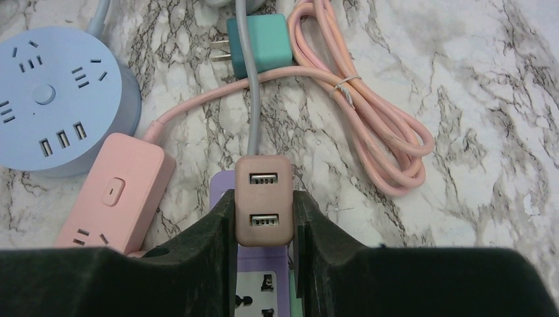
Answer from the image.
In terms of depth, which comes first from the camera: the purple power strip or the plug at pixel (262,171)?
the plug
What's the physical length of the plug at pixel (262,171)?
around 3.9 centimeters
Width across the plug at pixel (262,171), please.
around 2.5 centimeters
